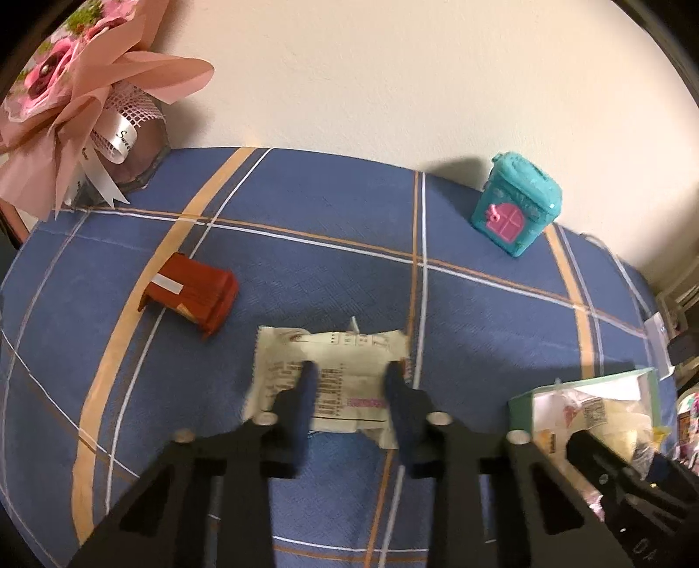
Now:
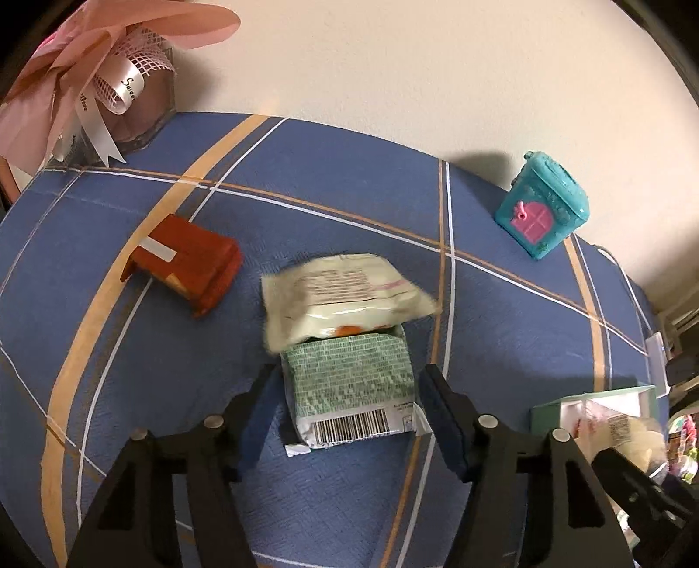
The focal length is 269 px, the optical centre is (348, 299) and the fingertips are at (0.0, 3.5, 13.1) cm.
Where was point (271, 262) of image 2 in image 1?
[263, 287]
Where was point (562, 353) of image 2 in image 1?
[544, 345]
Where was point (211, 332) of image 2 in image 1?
[216, 351]
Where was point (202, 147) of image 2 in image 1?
[198, 184]
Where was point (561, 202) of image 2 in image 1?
[529, 200]
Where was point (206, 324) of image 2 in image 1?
[212, 344]
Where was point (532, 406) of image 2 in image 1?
[509, 399]
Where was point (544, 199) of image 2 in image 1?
[513, 199]
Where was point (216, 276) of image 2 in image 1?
[218, 303]
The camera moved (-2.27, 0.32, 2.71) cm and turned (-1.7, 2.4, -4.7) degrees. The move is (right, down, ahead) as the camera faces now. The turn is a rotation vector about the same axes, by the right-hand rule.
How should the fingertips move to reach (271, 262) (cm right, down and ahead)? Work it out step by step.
Match in image 1: (263, 287)
Lens distortion: too large to triangulate
Depth ≈ 16.7 cm
Right of the camera ≈ -4.9 cm
Down from the camera ≈ -2.4 cm
Offset = (right, down, depth) − fingertips = (-4.9, -2.4, 16.7) − (0.0, 3.5, 13.1) = (-4.9, -5.9, 3.6) cm
Between the fingers? no
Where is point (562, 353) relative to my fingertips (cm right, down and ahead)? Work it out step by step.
Match in image 1: (544, 345)
Lens distortion: too large to triangulate
Depth ≈ 17.9 cm
Right of the camera ≈ 19.1 cm
Down from the camera ≈ 4.8 cm
Offset = (right, down, depth) − fingertips = (19.1, 4.8, 17.9) − (0.0, 3.5, 13.1) = (19.1, 1.3, 4.8) cm
Between the fingers? no
